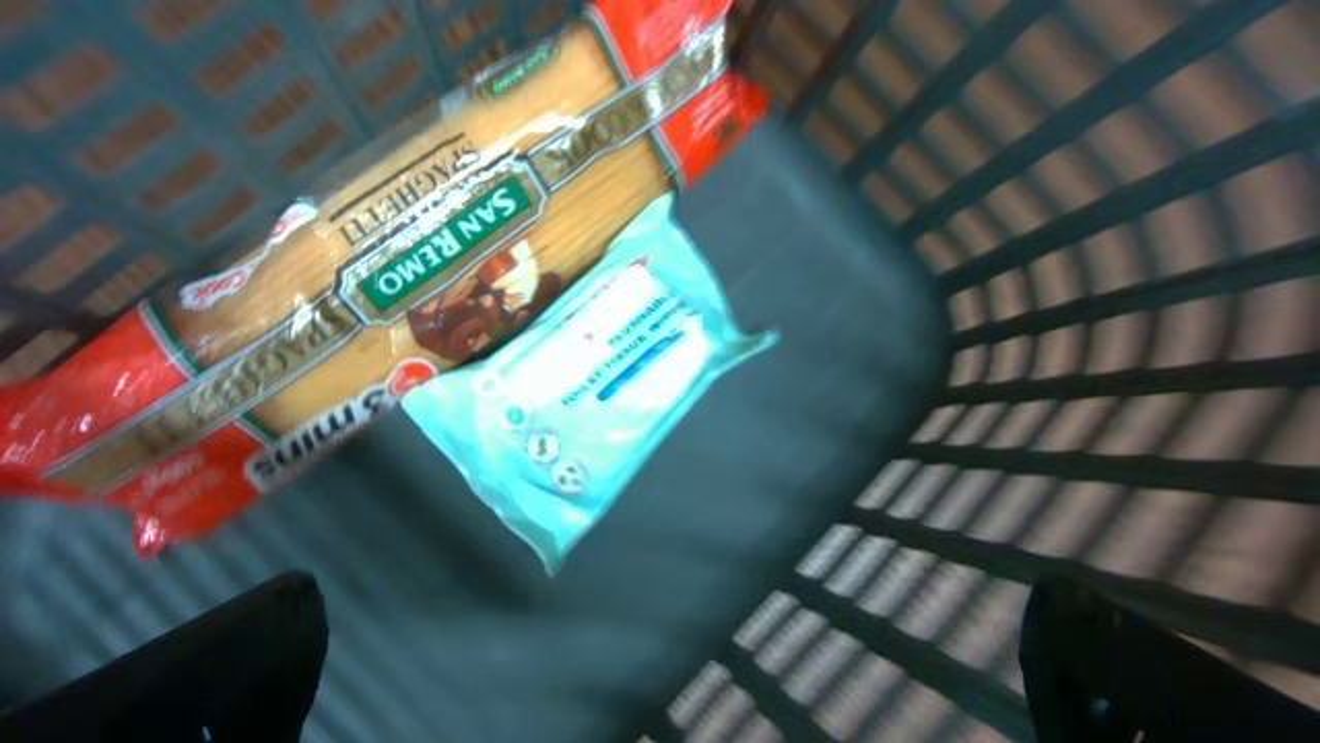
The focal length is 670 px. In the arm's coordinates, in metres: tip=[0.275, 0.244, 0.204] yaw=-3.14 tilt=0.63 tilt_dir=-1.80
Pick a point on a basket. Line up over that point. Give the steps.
Basket: at (1069, 141)
Spot straight below the gripper: (587, 524)
Error right in the picture ≈ 0.141 m
Error up in the picture ≈ 0.124 m
Picture right, in the arm's axes = (cos(yaw), sin(yaw)) = (cos(-3.14), sin(-3.14)) = (-1.000, -0.002)
Picture up, in the arm's axes = (-sin(yaw), cos(yaw)) = (0.002, -1.000)
Move = error right × picture right + error up × picture up = 0.141 × (-1.000, -0.002) + 0.124 × (0.002, -1.000) = (-0.141, -0.124) m
Goal = tip + move = (0.275, 0.244) + (-0.141, -0.124) = (0.134, 0.120) m
Distance to move = √((-0.141)² + (-0.124)²) = 0.188 m
Lined up to begin with (within 0.02 m)? 0.188 ≥ 0.02, so no
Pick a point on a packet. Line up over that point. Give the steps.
Packet: at (547, 420)
Spot straight below the gripper: (587, 524)
Error right in the picture ≈ -0.017 m
Error up in the picture ≈ 0.039 m
Picture right, in the arm's axes = (cos(yaw), sin(yaw)) = (cos(-3.14), sin(-3.14)) = (-1.000, -0.002)
Picture up, in the arm's axes = (-sin(yaw), cos(yaw)) = (0.002, -1.000)
Move = error right × picture right + error up × picture up = -0.017 × (-1.000, -0.002) + 0.039 × (0.002, -1.000) = (0.017, -0.039) m
Goal = tip + move = (0.275, 0.244) + (0.017, -0.039) = (0.292, 0.205) m
Distance to move = √(0.017² + (-0.039)²) = 0.043 m
Lined up to begin with (within 0.02 m)? 0.043 ≥ 0.02, so no
